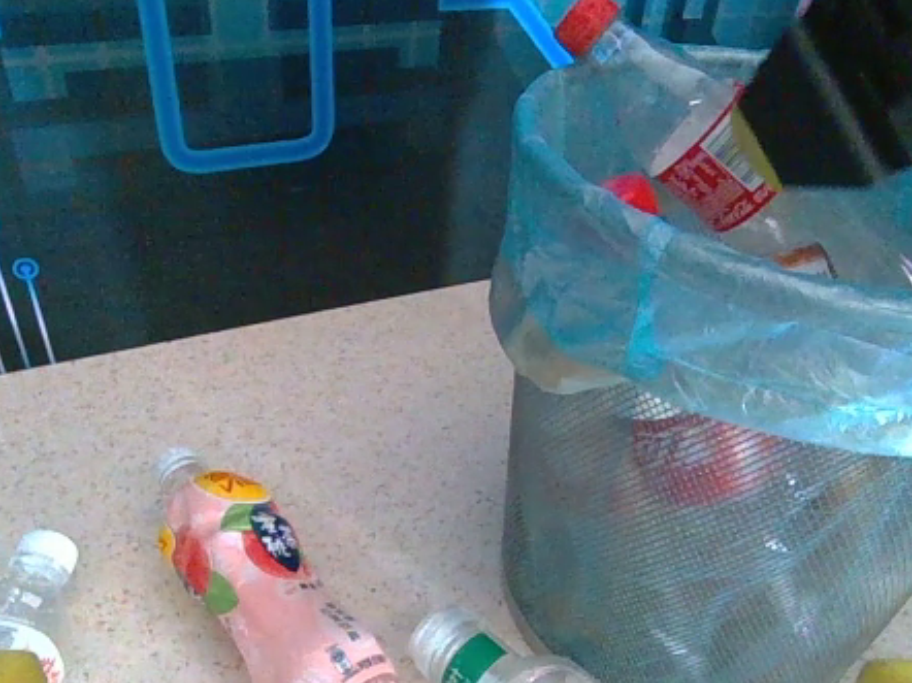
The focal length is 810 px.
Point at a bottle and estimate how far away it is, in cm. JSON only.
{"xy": [322, 675], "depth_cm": 37.8}
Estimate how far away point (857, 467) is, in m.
0.281
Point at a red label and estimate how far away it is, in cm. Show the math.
Location: (712, 178)
Edge pixels: (699, 139), (767, 203)
Span in pixels = √((767 - 699)² + (203 - 139)²) = 93 px
True span ≈ 4.4 cm
Distance = focal length · true span / span in pixels = 810 · 4.4 / 93 = 38.3 cm
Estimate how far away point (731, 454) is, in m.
0.298
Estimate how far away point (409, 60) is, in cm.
62.2
